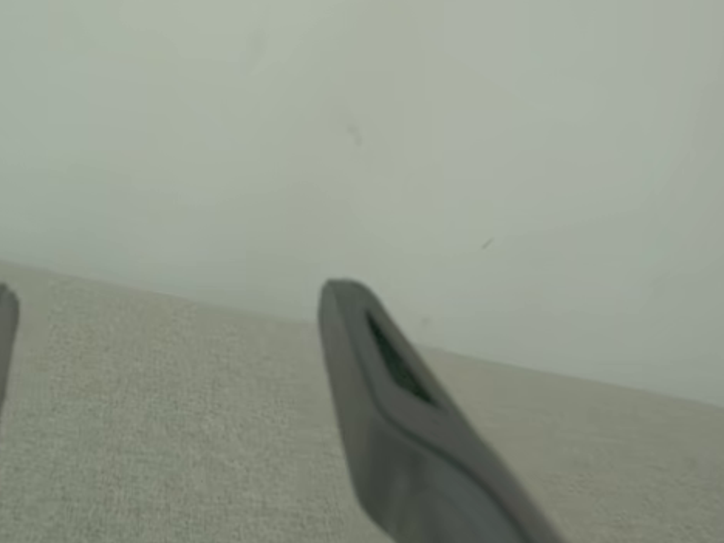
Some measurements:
the surface at column 325, row 56 distance from the surface at column 585, row 234 ... 27.2 cm
estimated depth of the surface at column 325, row 56 ... 59.7 cm
the surface at column 489, row 129 camera distance ... 65.0 cm
distance from camera to the surface at column 585, row 234 ... 70.9 cm
d(the surface at column 597, row 88, the surface at column 412, row 440) ... 61.8 cm
the surface at column 187, row 229 camera range ... 64.3 cm
further back: the surface at column 412, row 440 or the surface at column 276, row 420 ... The surface at column 276, row 420
camera depth of the surface at column 597, row 88 ... 65.0 cm
